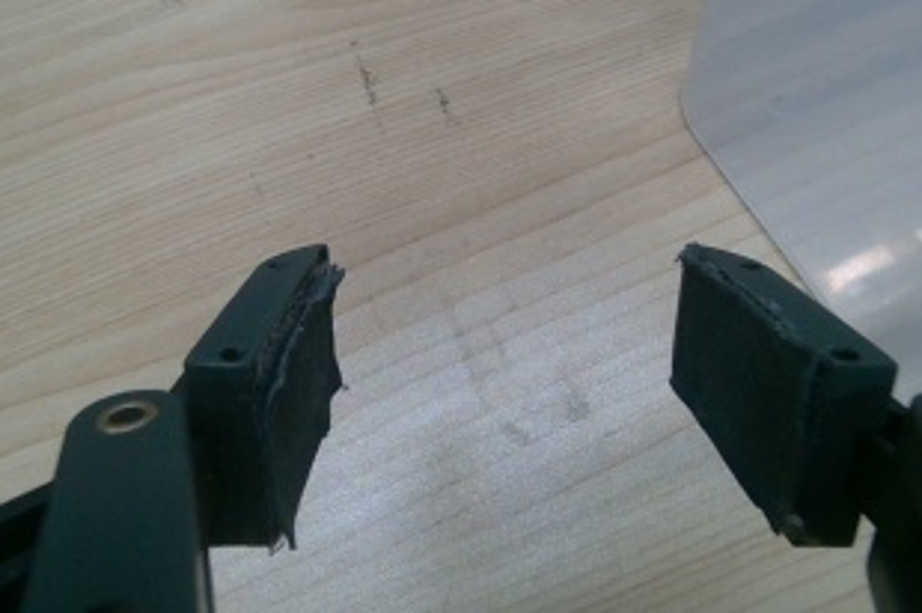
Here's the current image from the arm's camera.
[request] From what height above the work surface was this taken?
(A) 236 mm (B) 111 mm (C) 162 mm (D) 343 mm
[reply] C
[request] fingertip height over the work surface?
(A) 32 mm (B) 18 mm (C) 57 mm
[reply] C
